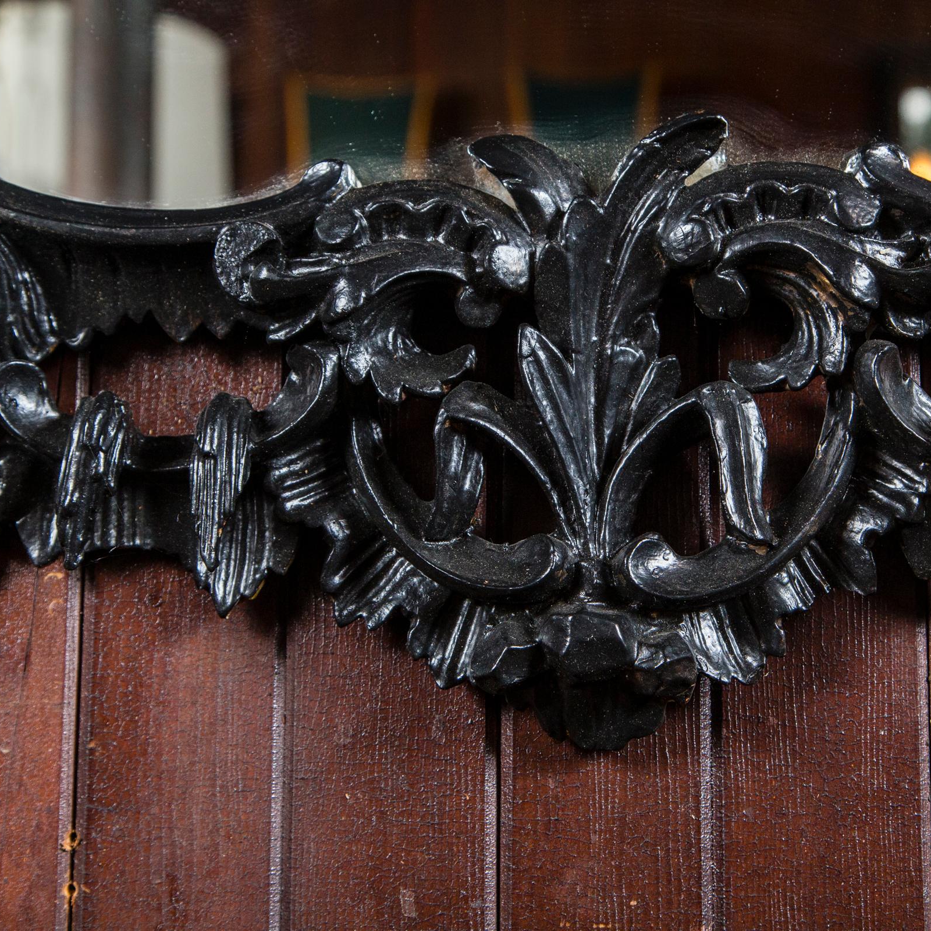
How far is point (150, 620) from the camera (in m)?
0.500
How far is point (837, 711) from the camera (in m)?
0.480
